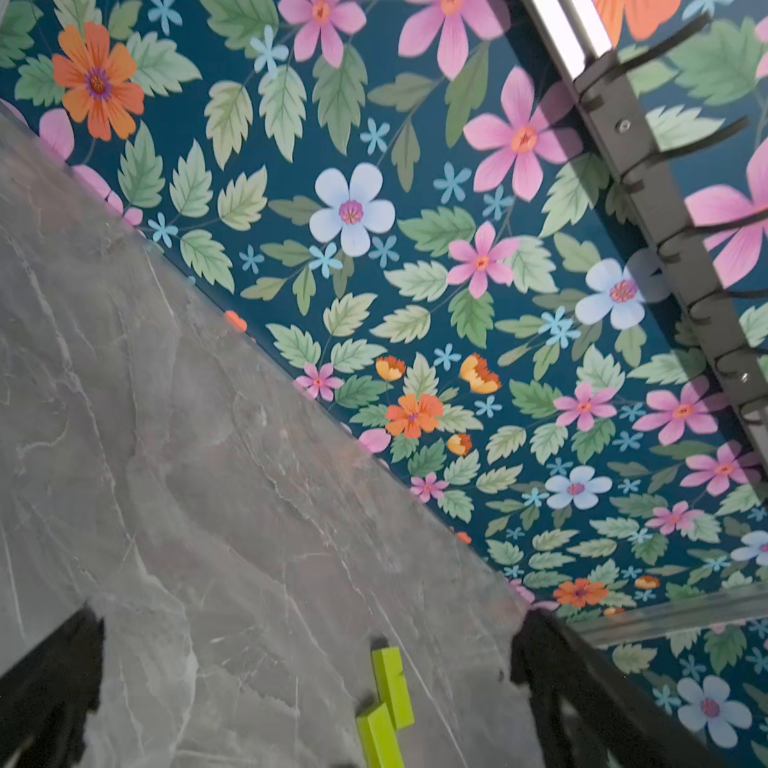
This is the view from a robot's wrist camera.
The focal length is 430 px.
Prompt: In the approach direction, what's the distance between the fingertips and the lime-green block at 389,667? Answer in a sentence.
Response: Along where the gripper points, the separation between its tips and the lime-green block at 389,667 is 192 millimeters.

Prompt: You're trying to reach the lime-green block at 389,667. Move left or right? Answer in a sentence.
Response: With respect to the fingers, the lime-green block at 389,667 is located on the right.

